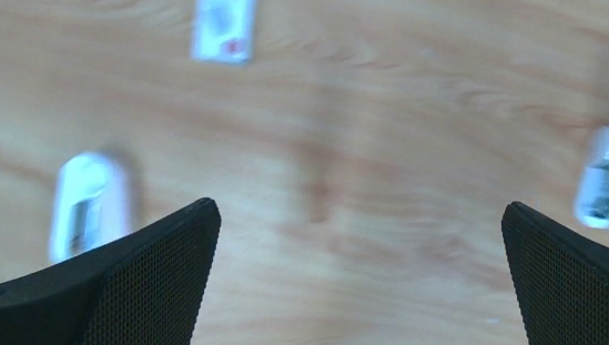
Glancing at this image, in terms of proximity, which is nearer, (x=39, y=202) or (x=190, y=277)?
(x=190, y=277)

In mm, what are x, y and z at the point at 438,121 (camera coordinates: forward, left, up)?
(307, -89, 34)

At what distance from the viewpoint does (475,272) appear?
0.31m

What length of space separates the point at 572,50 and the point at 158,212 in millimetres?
294

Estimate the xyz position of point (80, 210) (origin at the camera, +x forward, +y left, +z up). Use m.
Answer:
(0.293, 0.128, -0.021)

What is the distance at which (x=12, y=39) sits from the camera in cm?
31.6

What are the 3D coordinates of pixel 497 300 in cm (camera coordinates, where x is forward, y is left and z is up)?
(30.9, -12.9, -8.5)

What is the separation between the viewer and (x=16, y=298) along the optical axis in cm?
7.8

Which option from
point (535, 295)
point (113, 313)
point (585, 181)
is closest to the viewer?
point (113, 313)

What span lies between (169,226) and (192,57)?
212mm

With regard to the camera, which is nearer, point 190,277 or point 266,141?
point 190,277

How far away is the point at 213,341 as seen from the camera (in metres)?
0.32

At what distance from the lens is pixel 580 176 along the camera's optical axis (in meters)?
0.30

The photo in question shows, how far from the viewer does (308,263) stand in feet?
1.03

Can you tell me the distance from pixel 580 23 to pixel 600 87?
4.5 cm

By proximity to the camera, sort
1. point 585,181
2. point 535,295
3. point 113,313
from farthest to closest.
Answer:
point 585,181, point 535,295, point 113,313

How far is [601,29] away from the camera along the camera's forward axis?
0.30 m

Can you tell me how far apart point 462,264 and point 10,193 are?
0.29 m

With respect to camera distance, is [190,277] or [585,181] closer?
[190,277]

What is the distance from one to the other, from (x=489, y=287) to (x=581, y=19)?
0.19 meters

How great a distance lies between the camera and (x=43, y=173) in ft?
1.04

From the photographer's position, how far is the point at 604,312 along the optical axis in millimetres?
84

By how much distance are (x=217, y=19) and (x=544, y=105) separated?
0.718ft
